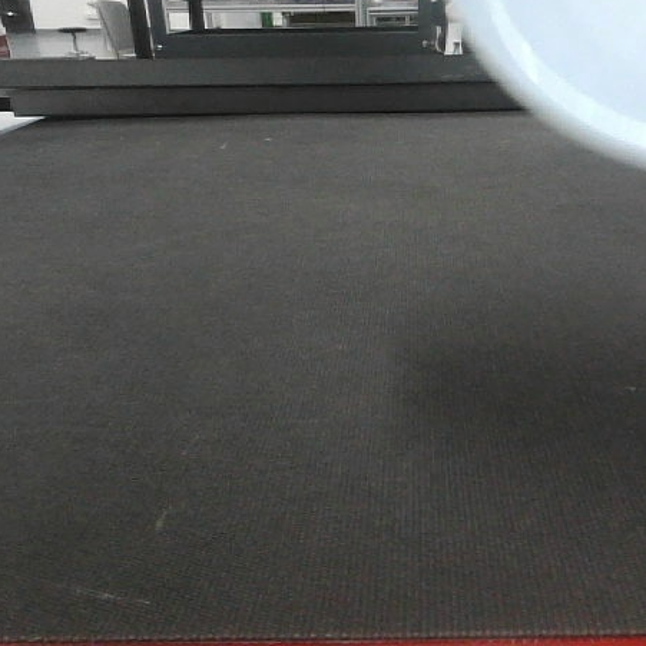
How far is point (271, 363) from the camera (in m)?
0.377
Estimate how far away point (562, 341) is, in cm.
39.2
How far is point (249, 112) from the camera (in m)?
1.048
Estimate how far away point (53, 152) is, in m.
0.879
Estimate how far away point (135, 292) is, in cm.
46.2
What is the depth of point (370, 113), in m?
1.040
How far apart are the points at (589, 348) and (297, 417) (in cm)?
16.4
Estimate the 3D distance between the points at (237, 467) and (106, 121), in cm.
91.7
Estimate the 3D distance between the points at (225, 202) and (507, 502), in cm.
45.6
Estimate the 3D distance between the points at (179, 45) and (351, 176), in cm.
130.3
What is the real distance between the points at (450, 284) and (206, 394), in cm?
18.9
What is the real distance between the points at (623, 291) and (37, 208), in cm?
53.0
